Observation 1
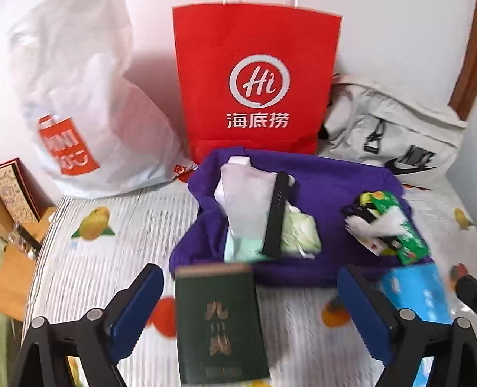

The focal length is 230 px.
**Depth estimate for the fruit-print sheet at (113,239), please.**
~30.2 cm

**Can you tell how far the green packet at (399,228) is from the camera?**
~25.9 cm

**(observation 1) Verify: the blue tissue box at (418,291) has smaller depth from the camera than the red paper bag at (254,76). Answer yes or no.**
yes

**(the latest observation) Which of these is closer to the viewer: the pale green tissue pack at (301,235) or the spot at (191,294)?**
the spot at (191,294)

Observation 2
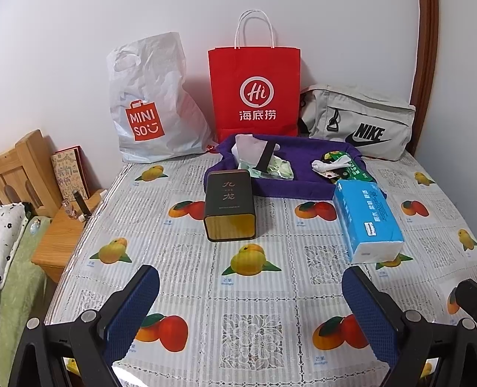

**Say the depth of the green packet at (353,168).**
~46.7 cm

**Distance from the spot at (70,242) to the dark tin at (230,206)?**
~62.7 cm

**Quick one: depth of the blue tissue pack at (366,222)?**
~31.6 cm

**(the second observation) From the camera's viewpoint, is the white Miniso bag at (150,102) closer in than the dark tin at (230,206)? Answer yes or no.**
no

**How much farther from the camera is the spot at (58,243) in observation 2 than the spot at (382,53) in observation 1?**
24.1 cm

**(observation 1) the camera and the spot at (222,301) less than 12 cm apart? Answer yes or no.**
no

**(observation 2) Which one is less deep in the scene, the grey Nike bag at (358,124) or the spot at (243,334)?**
the spot at (243,334)

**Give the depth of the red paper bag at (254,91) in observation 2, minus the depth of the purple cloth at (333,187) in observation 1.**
17.3 cm

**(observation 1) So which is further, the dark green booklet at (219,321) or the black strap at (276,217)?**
the black strap

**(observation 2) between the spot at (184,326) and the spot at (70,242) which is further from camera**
the spot at (70,242)

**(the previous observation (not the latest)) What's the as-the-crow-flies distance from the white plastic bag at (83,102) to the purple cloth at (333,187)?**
~39.2 cm

